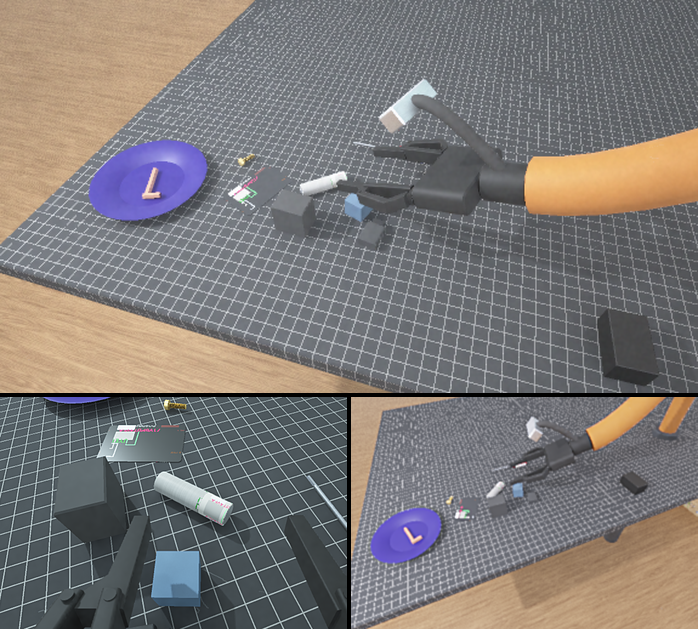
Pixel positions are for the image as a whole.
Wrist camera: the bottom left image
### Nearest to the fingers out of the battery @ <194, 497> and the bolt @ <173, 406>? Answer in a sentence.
In the comparison of the battery @ <194, 497> and the bolt @ <173, 406>, the gripper's nearest is the battery.

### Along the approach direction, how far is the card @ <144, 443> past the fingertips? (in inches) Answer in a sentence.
Only counting the approach direction, the card @ <144, 443> is forward of the fingertip plane by 5.2 in.

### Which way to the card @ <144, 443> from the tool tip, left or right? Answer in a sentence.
From the hand's current position, the card @ <144, 443> is to the left.

